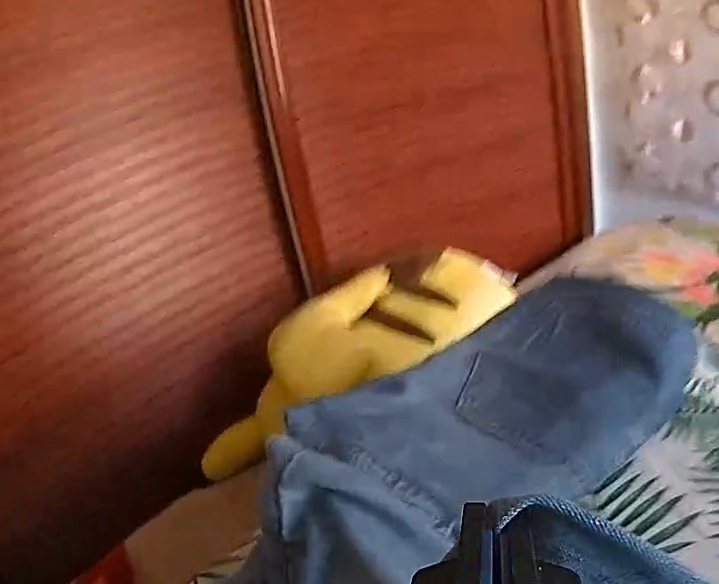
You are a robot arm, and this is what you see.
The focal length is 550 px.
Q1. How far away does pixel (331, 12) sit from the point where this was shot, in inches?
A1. ~29.0 inches

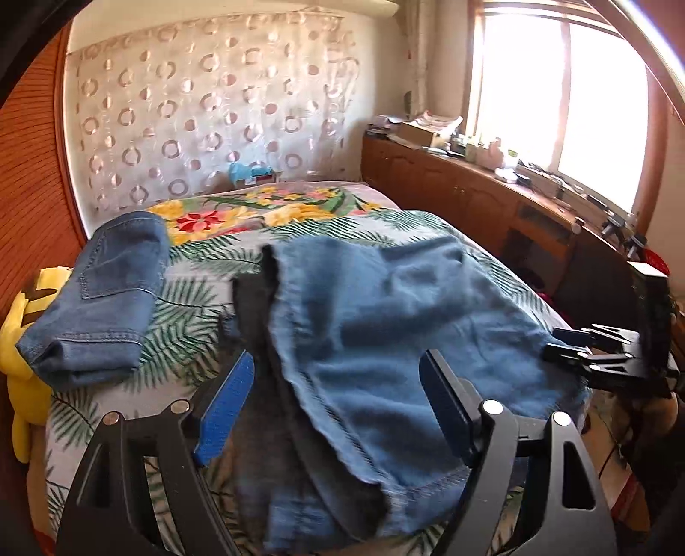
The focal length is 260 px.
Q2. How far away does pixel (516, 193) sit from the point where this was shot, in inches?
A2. ~40.4 inches

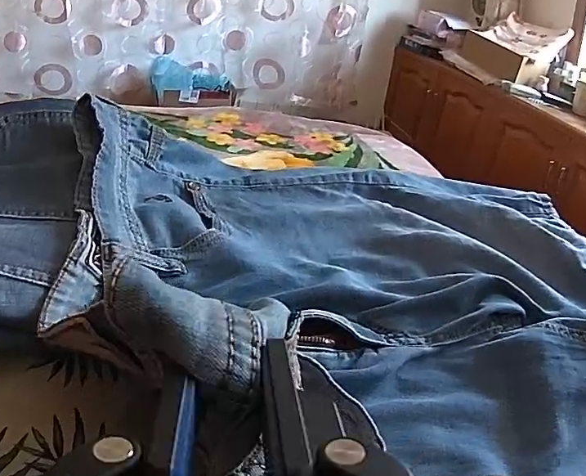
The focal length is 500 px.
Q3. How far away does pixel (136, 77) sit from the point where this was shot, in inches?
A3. ~74.1 inches

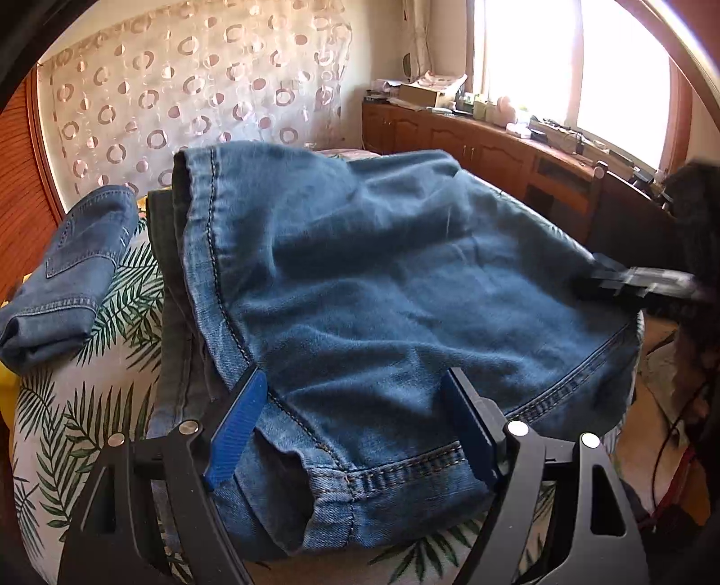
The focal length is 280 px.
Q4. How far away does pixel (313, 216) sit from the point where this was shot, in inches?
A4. ~5.8 inches

